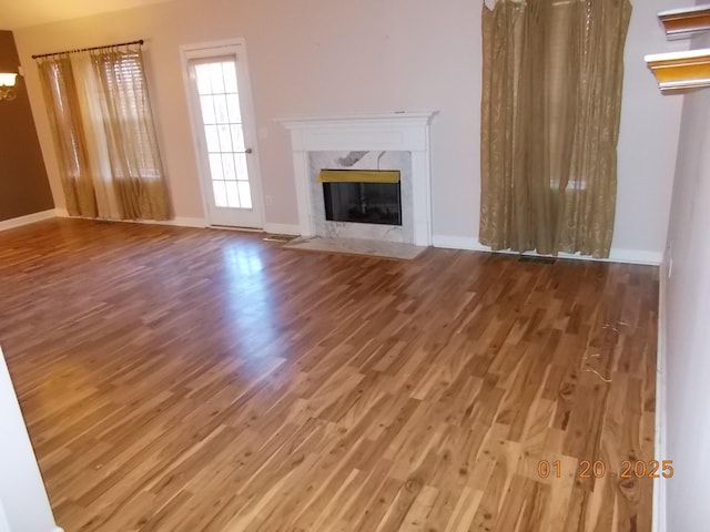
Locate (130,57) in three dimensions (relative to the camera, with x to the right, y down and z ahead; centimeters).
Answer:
(-266, -247, 621)

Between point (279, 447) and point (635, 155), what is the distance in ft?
11.4

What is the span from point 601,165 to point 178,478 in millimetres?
3678

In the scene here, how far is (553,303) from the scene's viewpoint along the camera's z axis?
3674mm

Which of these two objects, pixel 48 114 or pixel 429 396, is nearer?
pixel 429 396

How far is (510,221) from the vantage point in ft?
15.0

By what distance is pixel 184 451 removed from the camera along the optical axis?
2.36m

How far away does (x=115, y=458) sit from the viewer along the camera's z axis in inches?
92.0

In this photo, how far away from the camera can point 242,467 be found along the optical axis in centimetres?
223

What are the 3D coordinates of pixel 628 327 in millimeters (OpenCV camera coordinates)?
(1683, 379, 3236)

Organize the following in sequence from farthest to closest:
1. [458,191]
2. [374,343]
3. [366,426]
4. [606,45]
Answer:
[458,191] > [606,45] > [374,343] > [366,426]

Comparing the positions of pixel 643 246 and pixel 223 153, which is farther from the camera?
pixel 223 153

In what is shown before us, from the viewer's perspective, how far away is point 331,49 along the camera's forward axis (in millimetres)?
5125

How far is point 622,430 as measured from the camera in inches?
90.2

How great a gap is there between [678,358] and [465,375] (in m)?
1.03

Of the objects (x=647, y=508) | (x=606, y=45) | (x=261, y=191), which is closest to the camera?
(x=647, y=508)

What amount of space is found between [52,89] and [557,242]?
259 inches

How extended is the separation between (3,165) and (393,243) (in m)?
5.51

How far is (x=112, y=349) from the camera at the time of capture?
3.40 metres

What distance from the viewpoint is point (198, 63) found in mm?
5949

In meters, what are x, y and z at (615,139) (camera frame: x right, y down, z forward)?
(1.98, -0.97, 4.00)

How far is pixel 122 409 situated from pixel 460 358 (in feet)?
6.04

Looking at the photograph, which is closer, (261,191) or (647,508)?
(647,508)
